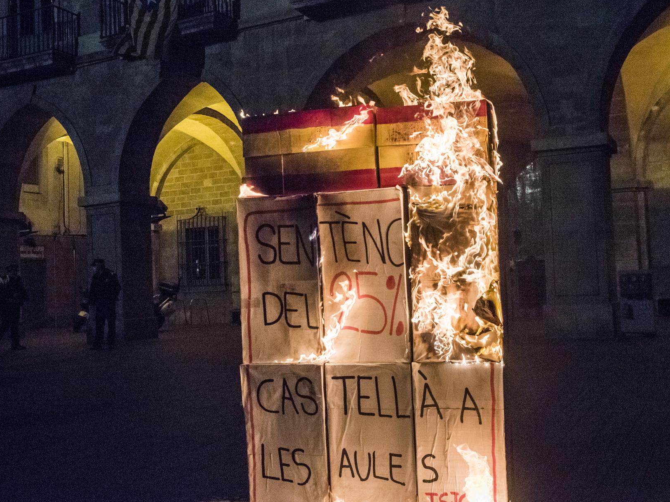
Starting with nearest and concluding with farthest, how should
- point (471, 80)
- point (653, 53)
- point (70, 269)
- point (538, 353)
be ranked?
point (471, 80)
point (538, 353)
point (653, 53)
point (70, 269)

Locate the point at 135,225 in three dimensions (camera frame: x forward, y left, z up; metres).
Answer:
(16.44, 4.20, 0.55)

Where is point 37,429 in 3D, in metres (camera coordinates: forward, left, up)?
(6.68, 2.53, -1.52)

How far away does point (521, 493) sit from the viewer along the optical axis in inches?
163

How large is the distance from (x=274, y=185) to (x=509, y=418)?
1.52m

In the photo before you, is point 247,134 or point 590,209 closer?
point 247,134

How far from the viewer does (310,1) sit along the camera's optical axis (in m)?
13.4

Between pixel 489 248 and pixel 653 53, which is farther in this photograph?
pixel 653 53

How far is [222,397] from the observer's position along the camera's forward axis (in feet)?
26.0

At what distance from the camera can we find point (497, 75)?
17.9m

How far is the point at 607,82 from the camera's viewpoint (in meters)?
12.2

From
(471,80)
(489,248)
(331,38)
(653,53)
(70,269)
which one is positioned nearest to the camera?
(489,248)

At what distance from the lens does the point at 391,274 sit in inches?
122

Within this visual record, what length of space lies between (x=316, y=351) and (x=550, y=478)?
6.40ft

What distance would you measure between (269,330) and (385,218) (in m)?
0.68

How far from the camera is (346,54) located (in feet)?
45.4

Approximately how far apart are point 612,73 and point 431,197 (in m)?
10.4

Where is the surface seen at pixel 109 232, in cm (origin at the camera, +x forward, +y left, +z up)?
(1620, 467, 38)

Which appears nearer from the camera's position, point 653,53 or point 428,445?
point 428,445

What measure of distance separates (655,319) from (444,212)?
10720 millimetres

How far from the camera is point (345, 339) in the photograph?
10.3 ft

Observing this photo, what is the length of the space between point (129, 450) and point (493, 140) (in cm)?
372

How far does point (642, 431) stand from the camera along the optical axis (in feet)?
18.1
